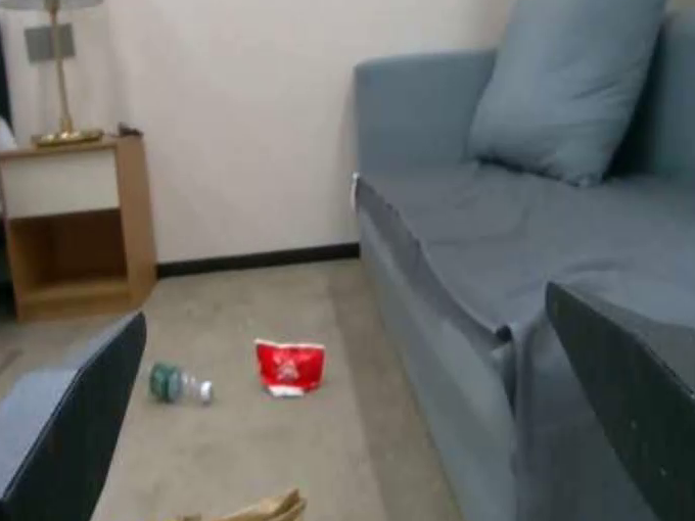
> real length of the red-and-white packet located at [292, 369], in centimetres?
Roughly 14.4 cm.
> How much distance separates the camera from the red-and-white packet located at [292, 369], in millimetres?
1157 mm or so.
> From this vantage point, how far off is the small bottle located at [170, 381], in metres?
1.147 m.
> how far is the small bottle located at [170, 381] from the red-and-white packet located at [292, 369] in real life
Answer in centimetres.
Looks like 27.9 cm.
